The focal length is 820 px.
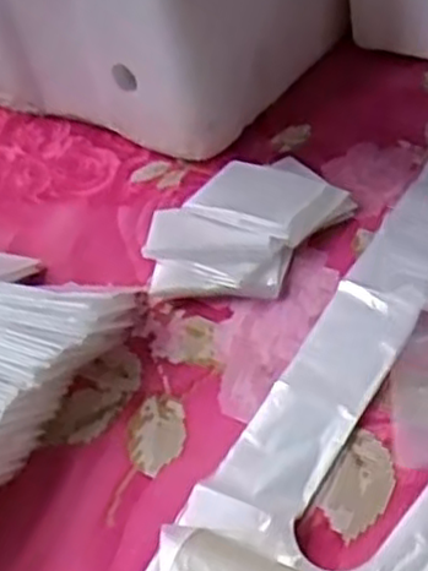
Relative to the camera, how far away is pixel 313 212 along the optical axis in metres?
0.551

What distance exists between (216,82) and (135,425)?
0.272 m

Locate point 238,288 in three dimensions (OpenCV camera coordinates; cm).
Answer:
(1.6, 0.2, 52.8)

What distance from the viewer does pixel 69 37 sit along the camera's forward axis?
2.054 ft

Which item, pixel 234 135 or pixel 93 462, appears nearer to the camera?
pixel 93 462

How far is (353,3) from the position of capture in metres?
0.694

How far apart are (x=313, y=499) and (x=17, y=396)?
0.552 ft

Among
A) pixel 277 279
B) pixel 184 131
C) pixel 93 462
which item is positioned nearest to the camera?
pixel 93 462

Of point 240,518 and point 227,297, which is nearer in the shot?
point 240,518

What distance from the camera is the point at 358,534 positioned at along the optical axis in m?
0.407

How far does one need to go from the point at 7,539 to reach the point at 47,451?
54mm

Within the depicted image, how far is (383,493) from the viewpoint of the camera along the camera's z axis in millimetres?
419

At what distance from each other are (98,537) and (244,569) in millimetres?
99

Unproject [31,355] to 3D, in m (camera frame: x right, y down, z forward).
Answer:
(-0.101, 0.039, 0.472)

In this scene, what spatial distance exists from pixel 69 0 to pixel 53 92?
109mm

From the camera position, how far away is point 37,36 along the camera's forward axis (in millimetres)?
647

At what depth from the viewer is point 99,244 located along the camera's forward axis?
0.600m

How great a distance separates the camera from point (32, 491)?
461 millimetres

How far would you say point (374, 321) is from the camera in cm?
49.5

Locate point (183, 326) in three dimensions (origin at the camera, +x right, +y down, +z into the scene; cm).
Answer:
(-1.9, 2.6, 52.9)

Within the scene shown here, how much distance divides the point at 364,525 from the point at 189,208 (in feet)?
0.849

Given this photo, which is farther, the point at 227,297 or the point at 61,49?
the point at 61,49

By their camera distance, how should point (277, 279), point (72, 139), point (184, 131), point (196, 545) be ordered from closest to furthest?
point (196, 545) → point (277, 279) → point (184, 131) → point (72, 139)
